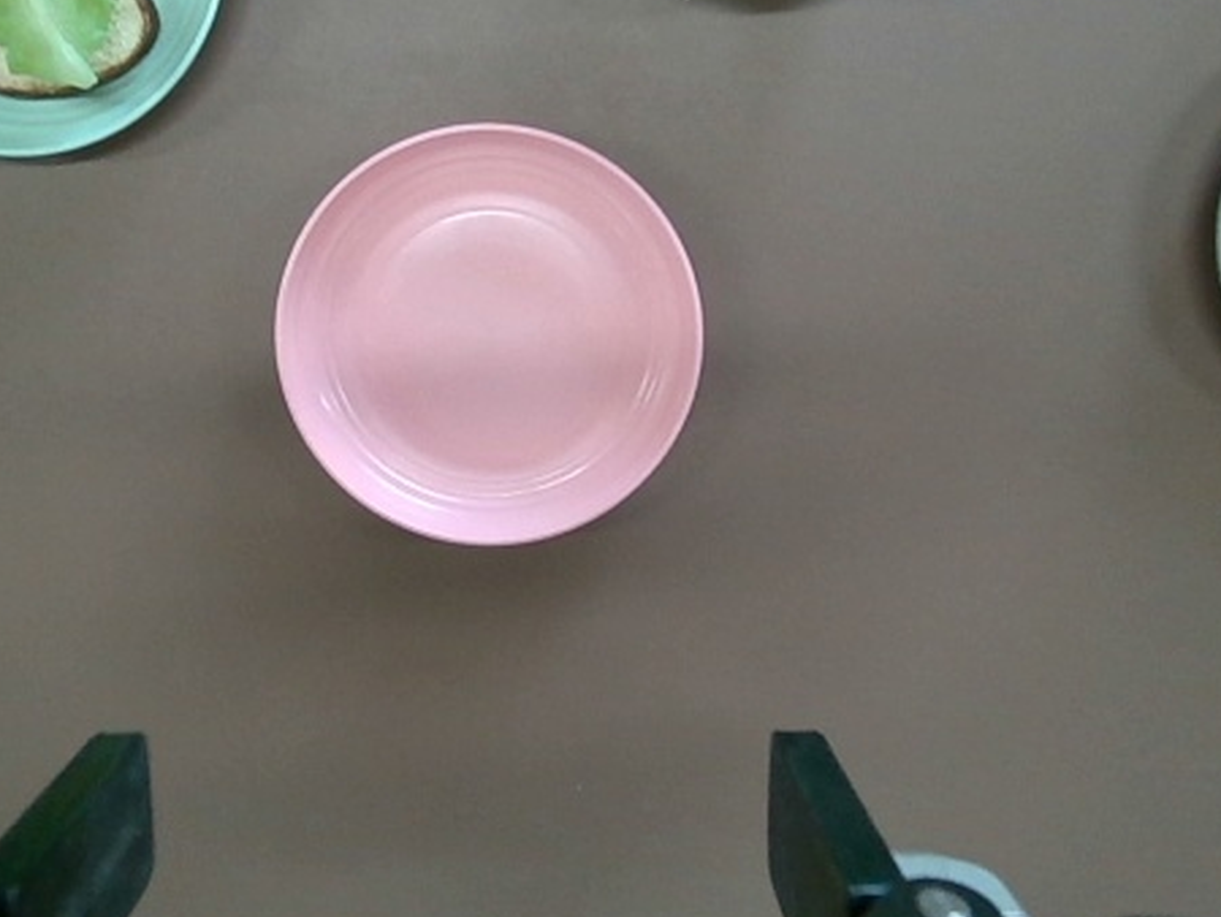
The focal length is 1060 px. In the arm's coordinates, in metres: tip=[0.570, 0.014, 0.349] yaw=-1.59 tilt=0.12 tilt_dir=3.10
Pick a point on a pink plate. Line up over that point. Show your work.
Pink plate: at (487, 326)
Where the gripper would land: (509, 340)
Error right in the image: about -0.011 m
Error up in the image: about 0.007 m
Image right, in the arm's axes = (cos(yaw), sin(yaw)) = (cos(-1.59), sin(-1.59)) = (-0.019, -1.000)
Image up, in the arm's axes = (-sin(yaw), cos(yaw)) = (1.000, -0.019)
Move = error right * image right + error up * image up = -0.011 * (-0.019, -1.000) + 0.007 * (1.000, -0.019) = (0.007, 0.011) m
Target = tip + move = (0.570, 0.014) + (0.007, 0.011) = (0.577, 0.025) m
Distance to move = sqrt(0.007^2 + 0.011^2) = 0.013 m
Lined up to begin with (within 0.02 m)? 0.013 < 0.02, so yes
